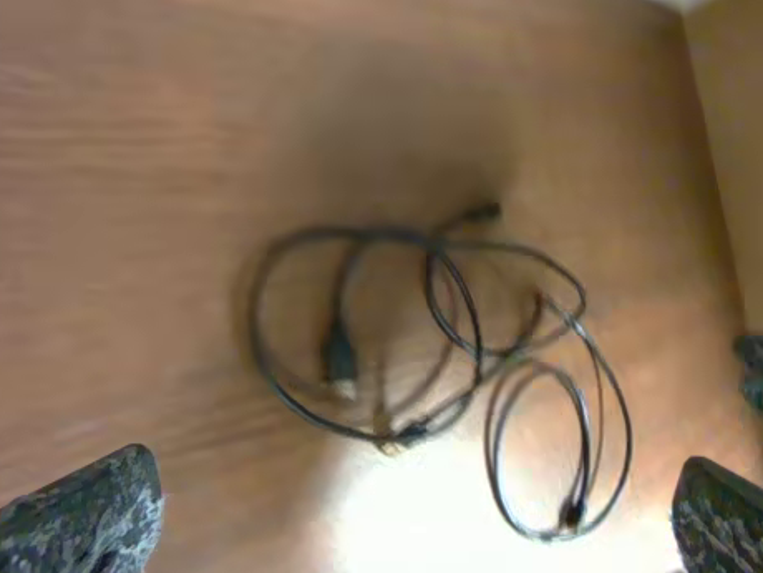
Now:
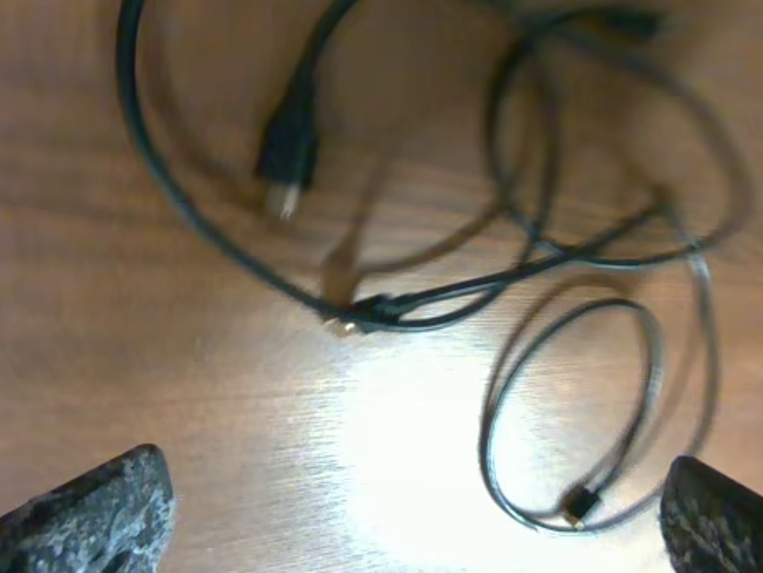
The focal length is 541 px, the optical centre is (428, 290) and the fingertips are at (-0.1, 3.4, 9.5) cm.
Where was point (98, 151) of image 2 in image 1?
[250, 397]
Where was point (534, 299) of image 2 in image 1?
[491, 390]
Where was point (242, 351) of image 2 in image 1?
[343, 486]
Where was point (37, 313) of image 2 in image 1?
[239, 502]
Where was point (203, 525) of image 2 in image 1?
out of view
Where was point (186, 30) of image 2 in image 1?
[272, 315]
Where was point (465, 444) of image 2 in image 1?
[482, 498]
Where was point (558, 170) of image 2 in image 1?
[476, 307]
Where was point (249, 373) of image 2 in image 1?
[349, 499]
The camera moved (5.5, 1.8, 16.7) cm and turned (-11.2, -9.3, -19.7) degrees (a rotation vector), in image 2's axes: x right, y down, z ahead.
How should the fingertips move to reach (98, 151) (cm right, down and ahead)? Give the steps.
Match in image 1: (250, 397)
Lens distortion: small
Corrected for the turn = (250, 397) rotated by (11.2, 9.3, 19.7) degrees = (336, 241)
Shift in x = 336 − 98 = 238 px
Pixels from centre = 336 − 428 = -92 px
Depth = (focal length × move right − pixels from centre × move ahead) ÷ shift = (541 × 5.5 − (-92) × 16.7) ÷ 238 = (2975.5 − (-1536.4)) ÷ 238 = 4511.9 ÷ 238 = 19.0 cm
Right of the camera = (x − centre x) × depth ÷ focal length = (98 − 428) × 19.0 ÷ 541 = -11.6 cm
Down from the camera = (y − centre y) × depth ÷ focal length = (151 − 290) × 19.0 ÷ 541 = -4.9 cm
Offset = (right, down, depth) − fingertips = (-11.6, -4.9, 19.0) − (-0.1, 3.4, 9.5) = (-11.5, -8.3, 9.5) cm
Would the fingertips close on that exact spot? no
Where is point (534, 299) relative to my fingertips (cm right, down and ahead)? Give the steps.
Match in image 1: (491, 390)
Lens distortion: small
Corrected for the turn = (491, 390) rotated by (11.2, 9.3, 19.7) degrees = (559, 317)
Shift in x = 559 − 534 = 25 px
Pixels from centre = 559 − 428 = 131 px
Depth = (focal length × move right − pixels from centre × move ahead) ÷ shift = (541 × 5.5 − 131 × 16.7) ÷ 25 = (2975.5 − 2187.7) ÷ 25 = 787.8 ÷ 25 = 31.5 cm
Right of the camera = (x − centre x) × depth ÷ focal length = (534 − 428) × 31.5 ÷ 541 = 6.2 cm
Down from the camera = (y − centre y) × depth ÷ focal length = (299 − 290) × 31.5 ÷ 541 = 0.5 cm
Offset = (right, down, depth) − fingertips = (6.2, 0.5, 31.5) − (-0.1, 3.4, 9.5) = (6.3, -2.9, 22.0) cm
Would the fingertips close on that exact spot? no
